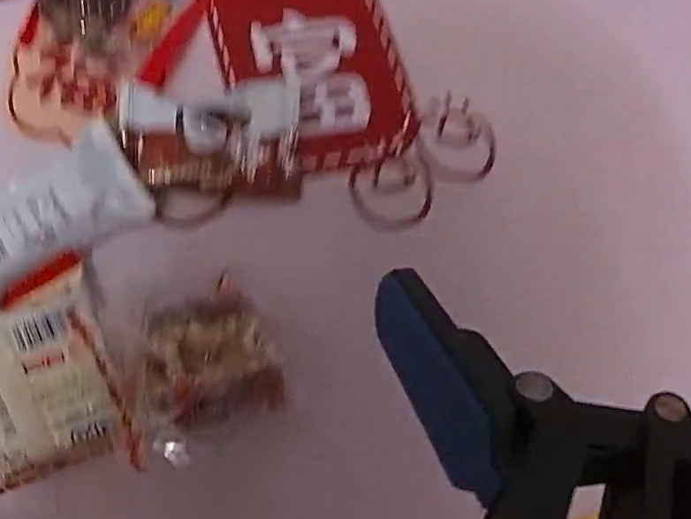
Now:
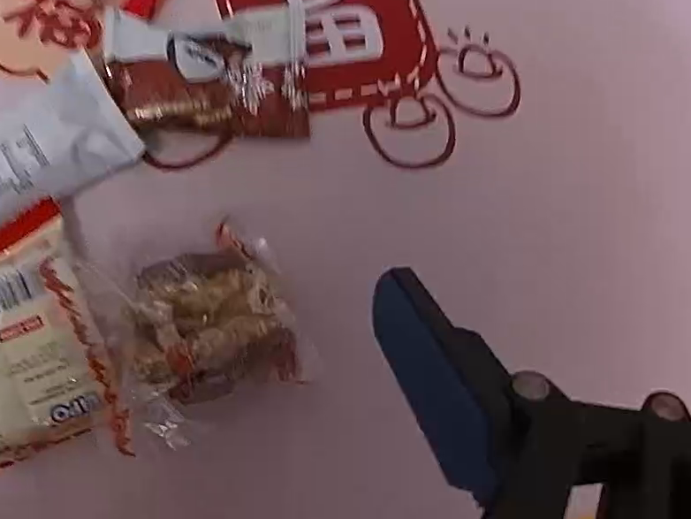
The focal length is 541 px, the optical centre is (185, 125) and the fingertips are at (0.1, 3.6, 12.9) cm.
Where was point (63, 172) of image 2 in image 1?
[83, 228]
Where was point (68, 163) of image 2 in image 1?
[88, 220]
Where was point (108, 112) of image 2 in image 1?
[123, 175]
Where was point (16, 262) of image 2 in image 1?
[41, 304]
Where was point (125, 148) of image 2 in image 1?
[138, 208]
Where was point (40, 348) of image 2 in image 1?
[62, 380]
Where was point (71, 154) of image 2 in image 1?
[90, 212]
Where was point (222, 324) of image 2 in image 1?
[221, 361]
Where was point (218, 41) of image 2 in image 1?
[221, 114]
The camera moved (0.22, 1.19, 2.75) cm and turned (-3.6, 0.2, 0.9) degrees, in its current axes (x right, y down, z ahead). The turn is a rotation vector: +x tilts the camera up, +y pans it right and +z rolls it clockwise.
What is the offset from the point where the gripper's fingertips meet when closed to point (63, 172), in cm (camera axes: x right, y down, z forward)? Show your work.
Match in image 1: (83, 228)
Lens distortion: small
With the camera's turn undone = (83, 228) rotated by (3.6, -0.2, -0.9) degrees = (83, 195)
Disparity in y = 195 - 172 = 23 px
Pixels from centre = 195 - 125 = 70 px
Depth = (focal length * move down - pixels from centre * move ahead) / disparity = (541 * 1.19 - 70 * 2.75) / 23 = (643.79 - 192.5) / 23 = 451.29 / 23 = 19.6 cm
Right of the camera = (x - centre x) * depth / focal length = (63 - 185) * 19.6 / 541 = -4.4 cm
Down from the camera = (y - centre y) * depth / focal length = (172 - 125) * 19.6 / 541 = 1.7 cm
Offset = (right, down, depth) - fingertips = (-4.4, 1.7, 19.6) - (0.1, 3.6, 12.9) = (-4.5, -1.9, 6.7) cm
Would closing now pinch that exact spot? no
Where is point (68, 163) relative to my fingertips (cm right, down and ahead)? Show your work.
Match in image 1: (88, 220)
Lens distortion: too large to triangulate
Depth ~ 18.9 cm
Right of the camera = (x - centre x) * depth / focal length = (68 - 185) * 18.9 / 541 = -4.1 cm
Down from the camera = (y - centre y) * depth / focal length = (163 - 125) * 18.9 / 541 = 1.3 cm
Offset = (right, down, depth) - fingertips = (-4.1, 1.3, 18.9) - (0.1, 3.6, 12.9) = (-4.2, -2.3, 6.0) cm
Would closing now pinch that exact spot? no
